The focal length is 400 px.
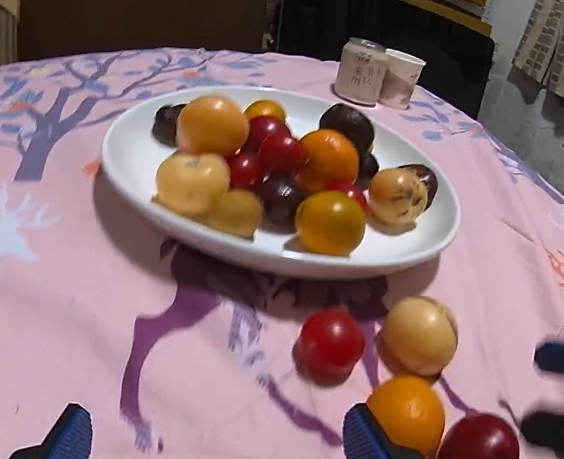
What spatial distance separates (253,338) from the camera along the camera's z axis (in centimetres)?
17.8

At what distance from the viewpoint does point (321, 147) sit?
0.259 meters

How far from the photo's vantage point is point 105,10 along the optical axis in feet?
3.492

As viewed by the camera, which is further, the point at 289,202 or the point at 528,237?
the point at 528,237

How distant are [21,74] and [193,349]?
515 mm

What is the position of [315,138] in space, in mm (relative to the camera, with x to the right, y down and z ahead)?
(23, -61, 262)

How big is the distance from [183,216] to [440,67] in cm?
163.2

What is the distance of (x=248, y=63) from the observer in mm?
587

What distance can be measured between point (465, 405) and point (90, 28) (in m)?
1.357

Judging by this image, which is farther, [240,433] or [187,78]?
[187,78]

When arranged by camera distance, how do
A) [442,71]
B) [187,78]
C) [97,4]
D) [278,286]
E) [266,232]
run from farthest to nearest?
[442,71], [97,4], [187,78], [266,232], [278,286]

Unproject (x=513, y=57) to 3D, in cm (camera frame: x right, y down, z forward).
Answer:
(105.3, -81.4, 145.0)

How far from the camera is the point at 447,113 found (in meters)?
0.613

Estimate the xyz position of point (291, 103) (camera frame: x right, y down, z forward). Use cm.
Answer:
(1.2, -12.4, 37.9)

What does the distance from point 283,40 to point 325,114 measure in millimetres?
1121

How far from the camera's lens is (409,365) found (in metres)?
0.179

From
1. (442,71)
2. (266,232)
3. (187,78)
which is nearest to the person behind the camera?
(266,232)

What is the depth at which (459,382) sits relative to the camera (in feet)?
0.613

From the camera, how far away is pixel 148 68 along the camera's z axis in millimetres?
501

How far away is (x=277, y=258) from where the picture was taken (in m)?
0.180

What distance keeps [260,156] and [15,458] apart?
213 millimetres

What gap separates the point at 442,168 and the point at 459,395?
0.295 m

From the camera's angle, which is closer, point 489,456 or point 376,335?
point 489,456
